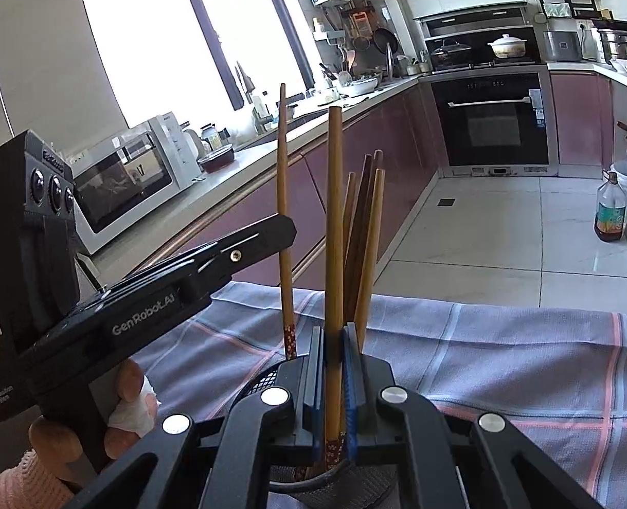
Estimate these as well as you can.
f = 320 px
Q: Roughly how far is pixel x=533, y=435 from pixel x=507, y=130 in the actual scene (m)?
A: 2.151m.
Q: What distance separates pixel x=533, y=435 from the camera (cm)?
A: 15.4cm.
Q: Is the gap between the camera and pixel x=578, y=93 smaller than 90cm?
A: No.
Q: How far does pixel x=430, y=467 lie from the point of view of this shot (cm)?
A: 5.1cm.
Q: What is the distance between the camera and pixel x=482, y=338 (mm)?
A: 242mm.
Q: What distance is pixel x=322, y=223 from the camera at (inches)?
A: 44.9in.
